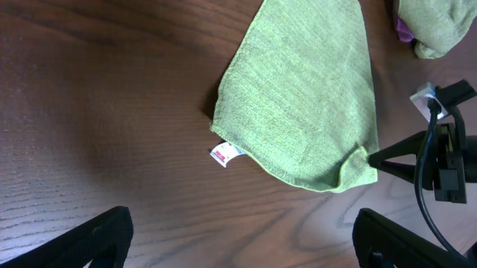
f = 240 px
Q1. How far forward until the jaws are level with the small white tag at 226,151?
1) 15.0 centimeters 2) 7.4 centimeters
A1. 1) 15.0 centimeters

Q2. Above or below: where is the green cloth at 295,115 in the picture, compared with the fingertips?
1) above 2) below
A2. 1) above

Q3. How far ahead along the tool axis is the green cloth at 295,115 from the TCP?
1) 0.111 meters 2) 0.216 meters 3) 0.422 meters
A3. 2) 0.216 meters

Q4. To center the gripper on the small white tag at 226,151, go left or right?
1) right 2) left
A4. 2) left

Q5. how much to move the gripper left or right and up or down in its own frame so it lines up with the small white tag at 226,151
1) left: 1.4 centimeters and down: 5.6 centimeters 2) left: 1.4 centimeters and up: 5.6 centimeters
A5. 1) left: 1.4 centimeters and down: 5.6 centimeters

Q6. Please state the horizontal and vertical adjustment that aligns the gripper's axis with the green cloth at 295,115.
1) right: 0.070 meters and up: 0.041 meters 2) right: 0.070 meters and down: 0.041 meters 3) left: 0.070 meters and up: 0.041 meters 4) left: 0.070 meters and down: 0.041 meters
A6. 2) right: 0.070 meters and down: 0.041 meters

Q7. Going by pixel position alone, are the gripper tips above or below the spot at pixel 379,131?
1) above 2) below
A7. 2) below

